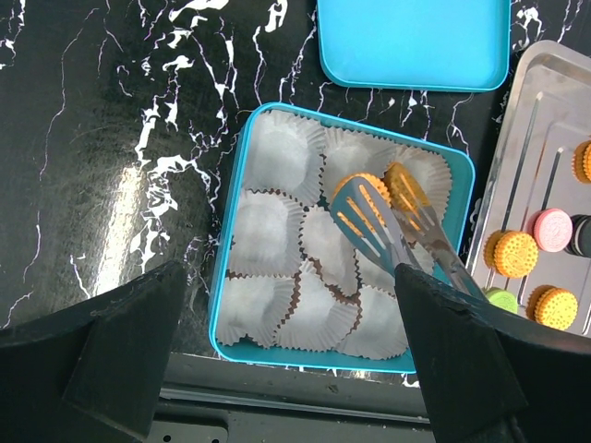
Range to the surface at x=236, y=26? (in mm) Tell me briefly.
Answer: The camera sees the surface at x=236, y=26 at a depth of 282 mm.
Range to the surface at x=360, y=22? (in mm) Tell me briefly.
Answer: The camera sees the surface at x=360, y=22 at a depth of 305 mm.
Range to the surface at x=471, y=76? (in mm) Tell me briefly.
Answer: The camera sees the surface at x=471, y=76 at a depth of 336 mm.
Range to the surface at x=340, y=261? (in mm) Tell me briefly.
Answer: The camera sees the surface at x=340, y=261 at a depth of 297 mm.
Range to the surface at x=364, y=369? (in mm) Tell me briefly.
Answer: The camera sees the surface at x=364, y=369 at a depth of 283 mm.
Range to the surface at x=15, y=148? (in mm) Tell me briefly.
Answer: The camera sees the surface at x=15, y=148 at a depth of 254 mm.
